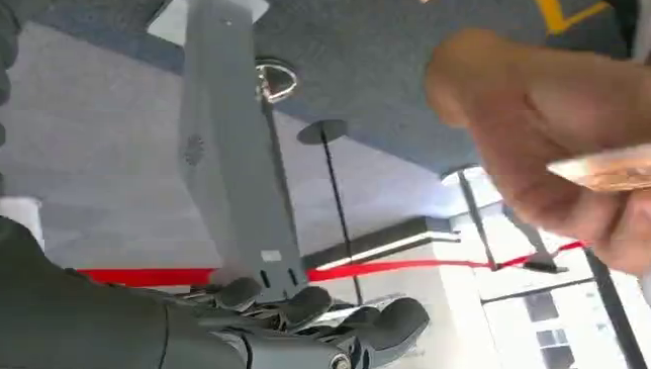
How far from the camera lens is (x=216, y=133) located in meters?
1.190

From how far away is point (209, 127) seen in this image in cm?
119.8

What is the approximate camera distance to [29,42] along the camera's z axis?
1.377 meters

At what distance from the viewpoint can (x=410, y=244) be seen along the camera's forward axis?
219.92 inches

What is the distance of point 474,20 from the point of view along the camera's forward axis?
6.374 feet
